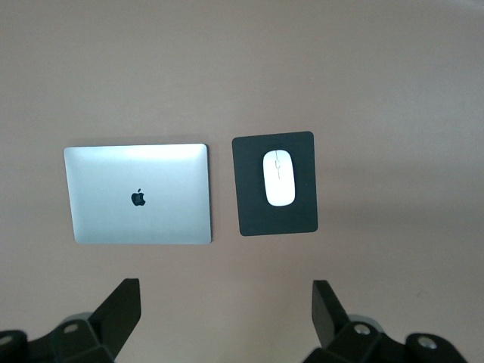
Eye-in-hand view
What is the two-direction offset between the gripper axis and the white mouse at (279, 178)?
Right 0.079 meters, up 0.039 meters.
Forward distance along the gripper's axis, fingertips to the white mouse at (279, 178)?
Roughly 0.423 meters.
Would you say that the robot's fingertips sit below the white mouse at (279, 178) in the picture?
Yes.
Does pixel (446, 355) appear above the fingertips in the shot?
No.
